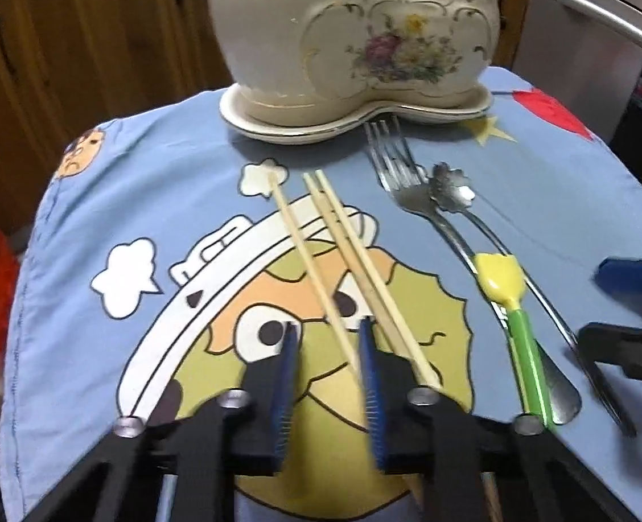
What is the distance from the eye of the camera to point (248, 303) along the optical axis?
0.144 m

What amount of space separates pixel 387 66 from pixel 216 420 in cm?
18.3

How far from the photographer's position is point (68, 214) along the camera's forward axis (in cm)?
16.9

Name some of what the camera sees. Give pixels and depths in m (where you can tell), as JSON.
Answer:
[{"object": "white ceramic holder", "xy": [346, 23], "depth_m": 0.133}, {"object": "steel oven", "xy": [630, 56]}, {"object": "blue cloth", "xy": [557, 188], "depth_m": 0.183}, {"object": "chopsticks", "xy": [312, 267], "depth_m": 0.154}, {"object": "steel fork", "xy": [404, 188], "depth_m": 0.183}]

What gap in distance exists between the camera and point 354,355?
0.129 meters

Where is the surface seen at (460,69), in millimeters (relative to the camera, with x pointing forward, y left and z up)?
(168, -80, 109)

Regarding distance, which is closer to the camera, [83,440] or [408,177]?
[83,440]

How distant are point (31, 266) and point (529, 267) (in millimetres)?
265

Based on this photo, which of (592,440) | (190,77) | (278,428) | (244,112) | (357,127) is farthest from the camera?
(190,77)

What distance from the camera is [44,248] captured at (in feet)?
0.509

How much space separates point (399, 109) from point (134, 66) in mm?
697

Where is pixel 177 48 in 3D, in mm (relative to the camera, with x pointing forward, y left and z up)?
(621, 320, 461)

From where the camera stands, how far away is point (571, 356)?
121 millimetres

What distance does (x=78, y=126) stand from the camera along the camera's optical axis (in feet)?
2.069

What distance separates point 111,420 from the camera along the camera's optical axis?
0.110 meters

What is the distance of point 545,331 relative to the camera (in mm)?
129

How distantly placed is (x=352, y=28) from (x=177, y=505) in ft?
0.594

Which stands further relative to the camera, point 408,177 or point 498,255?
point 408,177
